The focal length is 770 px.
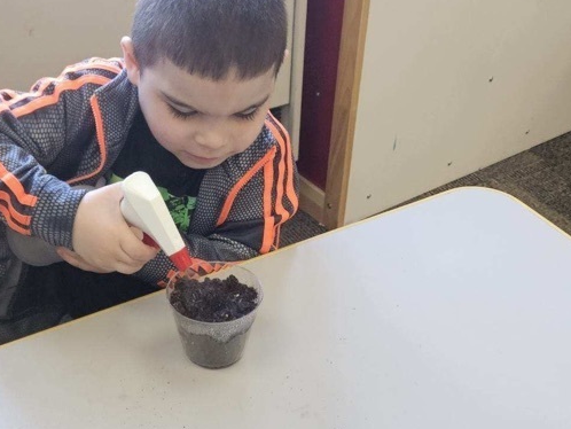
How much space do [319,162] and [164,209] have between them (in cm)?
138

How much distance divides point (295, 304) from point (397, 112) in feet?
3.83

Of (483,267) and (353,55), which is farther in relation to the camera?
(353,55)

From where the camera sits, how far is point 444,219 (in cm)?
93

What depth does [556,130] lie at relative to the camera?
2.40 meters

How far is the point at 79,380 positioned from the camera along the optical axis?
0.70 metres

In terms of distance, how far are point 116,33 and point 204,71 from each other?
868 mm

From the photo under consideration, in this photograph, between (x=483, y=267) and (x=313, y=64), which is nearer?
(x=483, y=267)

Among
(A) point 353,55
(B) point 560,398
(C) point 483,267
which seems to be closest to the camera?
(B) point 560,398

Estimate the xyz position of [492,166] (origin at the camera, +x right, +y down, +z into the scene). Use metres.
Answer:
(0.61, -0.14, 2.27)

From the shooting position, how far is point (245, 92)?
741mm

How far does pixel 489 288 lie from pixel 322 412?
0.84 ft

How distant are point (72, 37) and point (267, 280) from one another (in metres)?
0.85

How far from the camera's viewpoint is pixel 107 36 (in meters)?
1.51

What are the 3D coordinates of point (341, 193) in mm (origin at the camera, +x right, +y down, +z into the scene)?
(139, -53, 1921)

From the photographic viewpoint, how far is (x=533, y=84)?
2.19m

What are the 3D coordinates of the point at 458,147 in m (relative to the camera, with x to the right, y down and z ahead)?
(0.47, -0.18, 2.12)

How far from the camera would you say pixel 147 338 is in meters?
0.75

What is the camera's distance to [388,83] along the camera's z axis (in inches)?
71.2

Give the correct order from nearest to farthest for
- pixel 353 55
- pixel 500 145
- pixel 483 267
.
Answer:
pixel 483 267 < pixel 353 55 < pixel 500 145

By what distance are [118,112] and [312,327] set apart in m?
0.34

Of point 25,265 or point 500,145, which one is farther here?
point 500,145

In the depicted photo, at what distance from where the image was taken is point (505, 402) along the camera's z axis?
0.71 m
